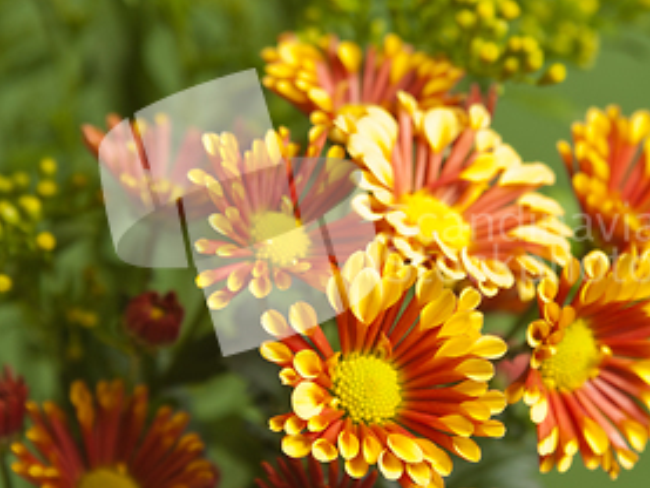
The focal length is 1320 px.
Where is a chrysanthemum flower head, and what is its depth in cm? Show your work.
Location: (388, 376)
Opposite edges: (303, 303), (472, 461)
Size in the image = √((472 − 303)² + (461 − 303)²) = 231 px
True size ≈ 4.8 cm
Distance from the camera = focal length × true size / size in the image = 1320 × 4.8 / 231 = 27.4 cm
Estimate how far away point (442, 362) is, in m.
0.280
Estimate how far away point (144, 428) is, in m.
0.335
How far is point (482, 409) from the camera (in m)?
0.273
